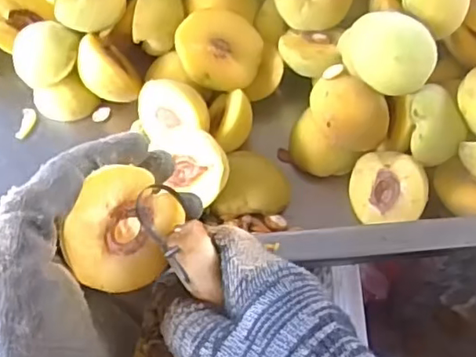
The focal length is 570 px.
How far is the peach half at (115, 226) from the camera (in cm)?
29.1
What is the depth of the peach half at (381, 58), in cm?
39.4
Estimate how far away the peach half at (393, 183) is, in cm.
42.3
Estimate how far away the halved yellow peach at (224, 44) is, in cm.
44.8
